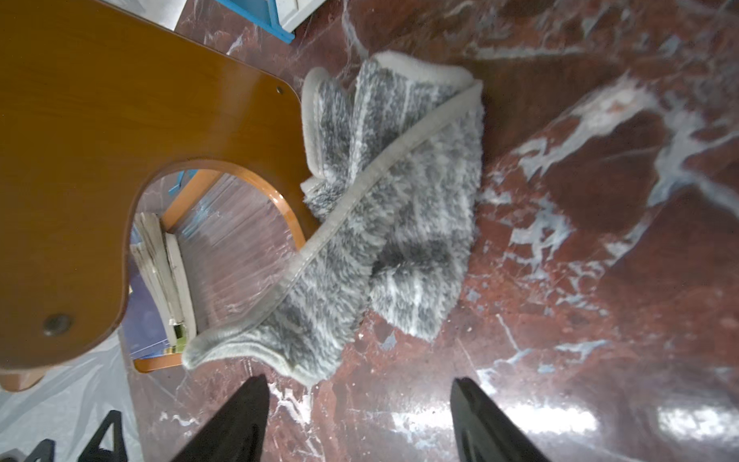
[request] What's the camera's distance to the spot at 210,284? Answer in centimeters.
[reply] about 34.0 centimeters
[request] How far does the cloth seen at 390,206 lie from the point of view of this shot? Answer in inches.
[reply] about 4.9 inches
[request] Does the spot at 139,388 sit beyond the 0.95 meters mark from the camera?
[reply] no
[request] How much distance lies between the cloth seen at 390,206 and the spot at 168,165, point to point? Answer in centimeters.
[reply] about 10.7 centimeters
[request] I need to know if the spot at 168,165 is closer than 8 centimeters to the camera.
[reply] no
